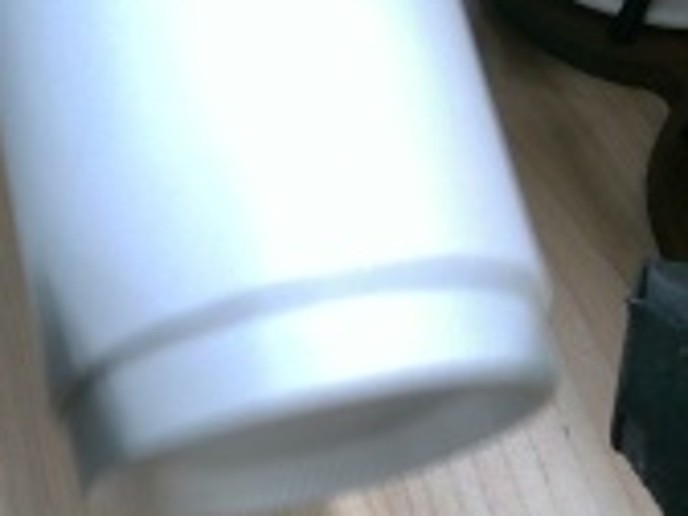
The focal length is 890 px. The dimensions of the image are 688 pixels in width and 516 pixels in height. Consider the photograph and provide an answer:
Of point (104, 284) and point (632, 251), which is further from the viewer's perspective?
point (632, 251)

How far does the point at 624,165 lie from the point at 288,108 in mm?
168

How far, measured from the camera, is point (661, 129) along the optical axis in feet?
0.81

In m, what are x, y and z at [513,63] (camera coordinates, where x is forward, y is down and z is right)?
(0.264, -0.056, 0.048)

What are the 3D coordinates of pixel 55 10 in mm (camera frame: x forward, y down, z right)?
(104, -30, -35)

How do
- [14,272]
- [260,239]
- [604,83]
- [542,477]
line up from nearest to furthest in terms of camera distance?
[260,239] < [542,477] < [14,272] < [604,83]

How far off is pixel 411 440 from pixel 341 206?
3.5 centimetres

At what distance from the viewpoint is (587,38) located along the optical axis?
10.07 inches

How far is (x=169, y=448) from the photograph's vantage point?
0.10 metres

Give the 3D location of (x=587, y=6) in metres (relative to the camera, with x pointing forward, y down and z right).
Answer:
(0.257, -0.070, 0.066)

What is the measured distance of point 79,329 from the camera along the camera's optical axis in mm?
99

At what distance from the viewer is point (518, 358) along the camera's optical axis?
10.1 centimetres

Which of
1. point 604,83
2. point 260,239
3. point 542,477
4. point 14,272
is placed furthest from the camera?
point 604,83

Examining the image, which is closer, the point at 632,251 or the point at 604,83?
the point at 632,251

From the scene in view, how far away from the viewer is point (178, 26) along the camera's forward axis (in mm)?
100

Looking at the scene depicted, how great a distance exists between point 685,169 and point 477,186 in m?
0.14

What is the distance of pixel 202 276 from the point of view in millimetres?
94

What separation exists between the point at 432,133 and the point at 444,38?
0.58 inches

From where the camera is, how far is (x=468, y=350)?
0.10 meters

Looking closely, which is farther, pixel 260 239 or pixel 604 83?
pixel 604 83

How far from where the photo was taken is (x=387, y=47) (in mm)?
104

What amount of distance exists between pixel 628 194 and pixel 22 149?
17.5 centimetres
